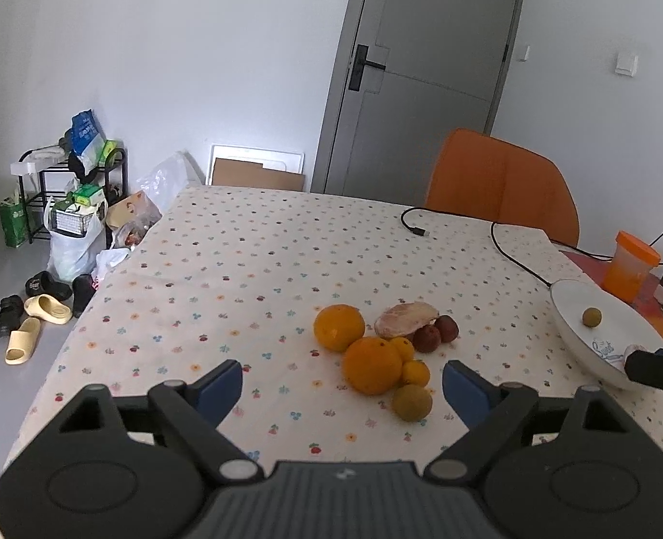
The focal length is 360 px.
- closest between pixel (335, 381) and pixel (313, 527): pixel (313, 527)
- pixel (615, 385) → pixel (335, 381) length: 11 inches
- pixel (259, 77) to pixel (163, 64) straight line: 19 inches
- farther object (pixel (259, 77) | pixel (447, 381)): pixel (259, 77)
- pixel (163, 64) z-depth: 55 inches
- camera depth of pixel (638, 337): 14 inches
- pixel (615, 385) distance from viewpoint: 11 inches
